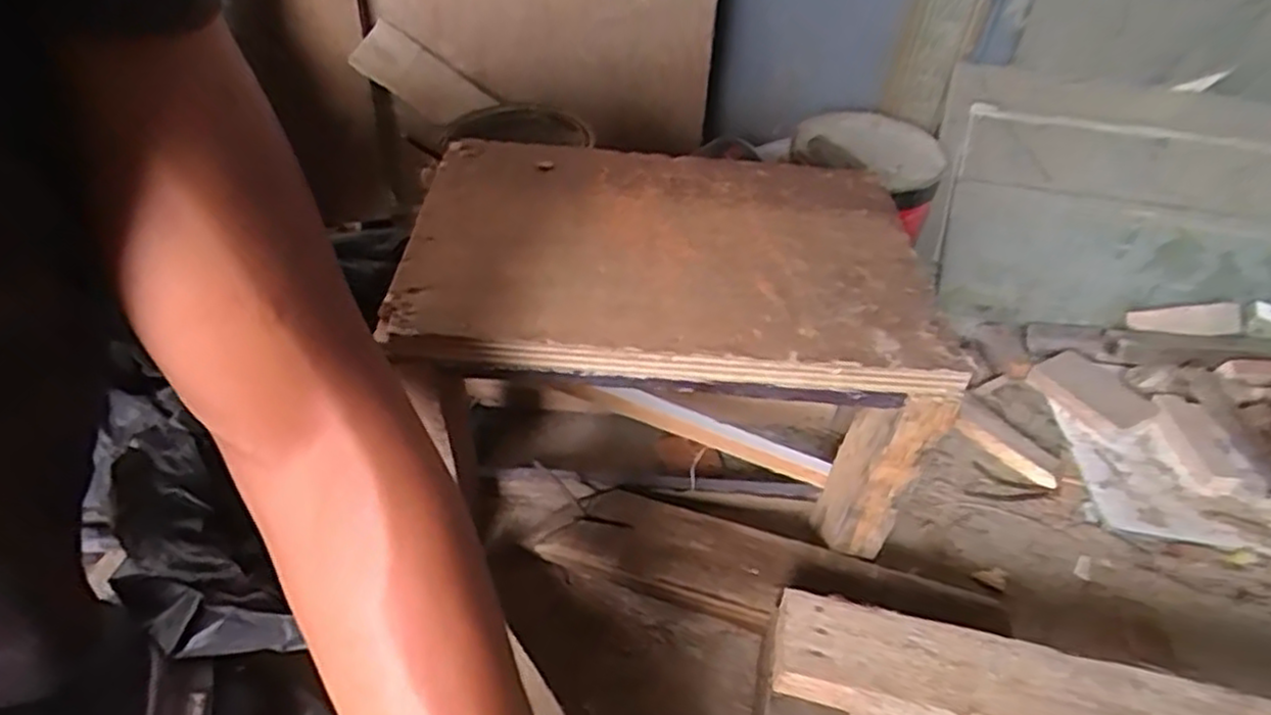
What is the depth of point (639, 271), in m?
0.464
